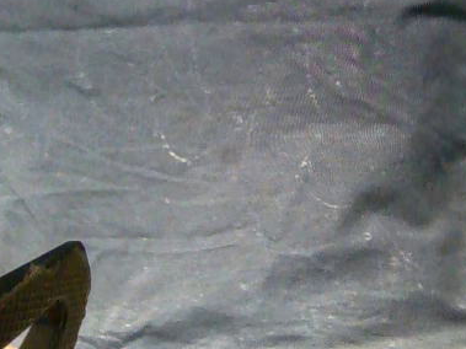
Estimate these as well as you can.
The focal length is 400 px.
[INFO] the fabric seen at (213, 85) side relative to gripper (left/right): left
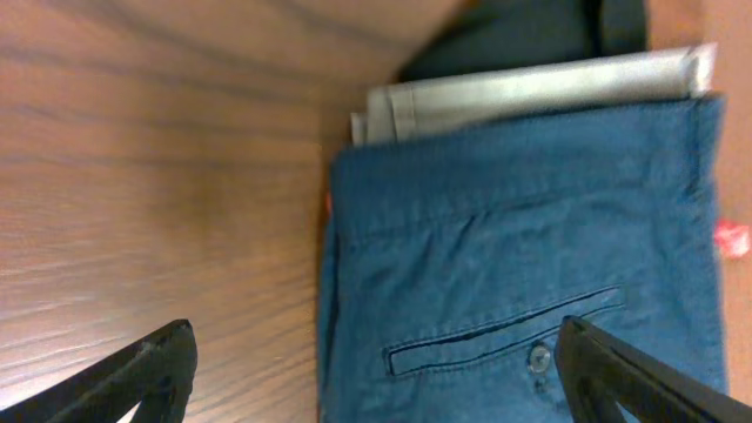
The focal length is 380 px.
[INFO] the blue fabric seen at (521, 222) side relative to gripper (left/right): right
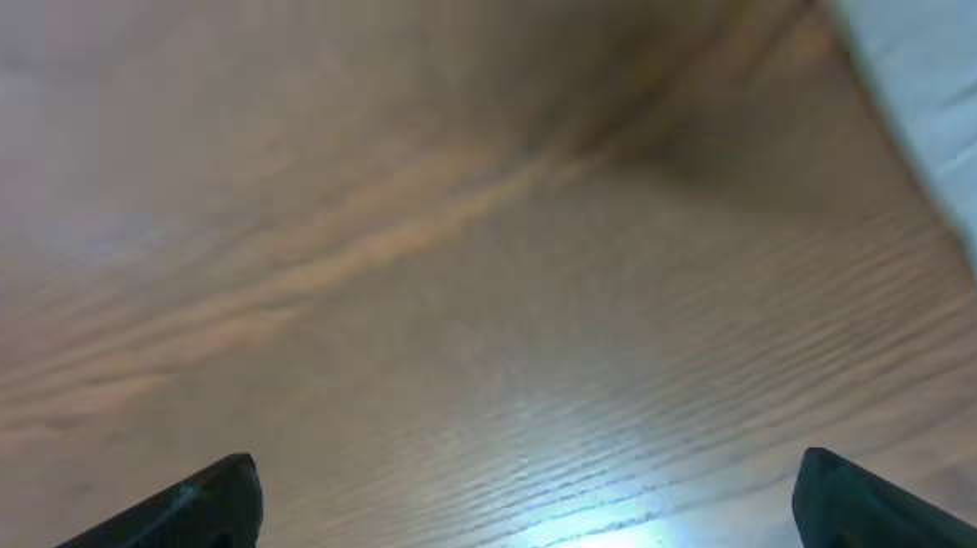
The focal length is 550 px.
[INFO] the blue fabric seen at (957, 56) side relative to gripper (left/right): right
